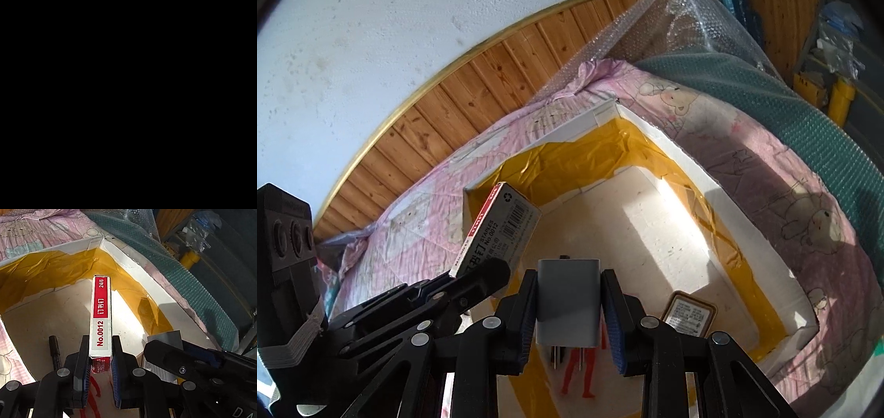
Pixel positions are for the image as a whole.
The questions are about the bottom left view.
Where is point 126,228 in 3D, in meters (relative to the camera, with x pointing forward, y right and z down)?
(0.619, 0.002, -0.343)

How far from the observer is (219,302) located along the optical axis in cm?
133.2

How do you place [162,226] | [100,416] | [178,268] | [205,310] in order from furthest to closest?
[162,226]
[178,268]
[205,310]
[100,416]

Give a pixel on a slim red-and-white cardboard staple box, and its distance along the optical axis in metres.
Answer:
(101,319), 0.111 metres

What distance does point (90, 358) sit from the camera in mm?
97

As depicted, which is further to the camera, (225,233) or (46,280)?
(225,233)

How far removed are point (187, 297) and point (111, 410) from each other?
41.3cm

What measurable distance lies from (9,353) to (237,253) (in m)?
1.776

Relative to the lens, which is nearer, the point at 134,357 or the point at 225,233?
the point at 134,357

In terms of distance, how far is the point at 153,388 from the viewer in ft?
0.239

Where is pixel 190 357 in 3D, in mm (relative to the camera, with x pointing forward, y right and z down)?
(108, 44, 31)

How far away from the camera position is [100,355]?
0.097m

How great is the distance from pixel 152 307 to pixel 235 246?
5.114 ft

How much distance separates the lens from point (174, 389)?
0.077m

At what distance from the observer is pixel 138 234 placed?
62.8cm

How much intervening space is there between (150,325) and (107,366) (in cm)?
21.2

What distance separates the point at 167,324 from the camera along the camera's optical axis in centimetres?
28.8

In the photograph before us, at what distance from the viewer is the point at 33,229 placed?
0.395 meters
